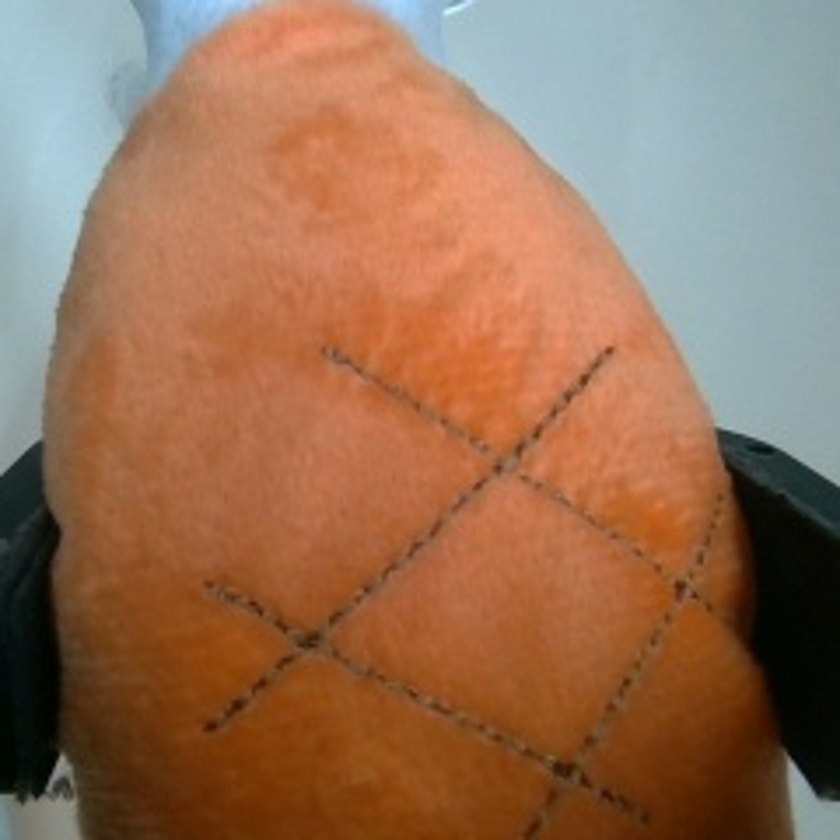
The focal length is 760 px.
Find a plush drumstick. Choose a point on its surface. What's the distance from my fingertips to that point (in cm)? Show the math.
Where the fingertips would meet: pixel (394, 470), depth: about 11.4 cm
Plush drumstick: pixel (404, 575), depth: about 6.3 cm
Ahead = object depth - fingertip depth = 6.3 - 11.4 = -5.1 cm
Right of the fingertips: about -0.3 cm
Down from the fingertips: about 0.5 cm
Total distance = sqrt(ahead^2 + right^2 + down^2) = sqrt((-5.1)^2 + (-0.3)^2 + 0.5^2) = 5.1 cm
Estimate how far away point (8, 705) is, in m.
0.07
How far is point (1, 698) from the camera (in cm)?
6.7
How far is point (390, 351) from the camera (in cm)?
6.6
